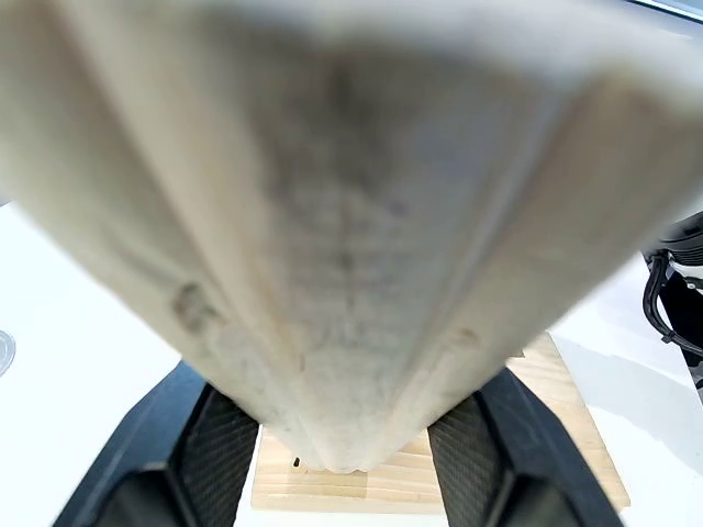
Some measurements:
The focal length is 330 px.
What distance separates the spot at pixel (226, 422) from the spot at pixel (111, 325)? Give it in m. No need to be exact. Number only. 0.27
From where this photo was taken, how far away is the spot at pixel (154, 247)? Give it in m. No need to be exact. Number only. 0.05
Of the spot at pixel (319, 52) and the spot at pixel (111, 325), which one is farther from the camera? spot at pixel (111, 325)
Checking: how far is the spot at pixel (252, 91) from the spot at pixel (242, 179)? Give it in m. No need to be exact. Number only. 0.01
